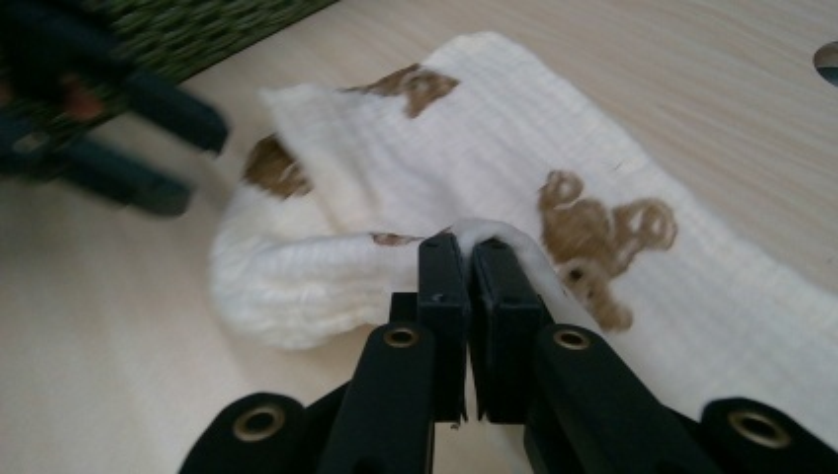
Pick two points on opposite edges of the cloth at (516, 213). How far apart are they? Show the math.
Actual span ≈ 24.8 cm
Edges: (247, 165), (772, 259)
Span in the image = sqrt((772 - 247)^2 + (259 - 165)^2) = 533 px
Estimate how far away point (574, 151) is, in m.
0.22
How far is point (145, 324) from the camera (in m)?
0.20
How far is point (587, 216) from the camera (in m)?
0.20
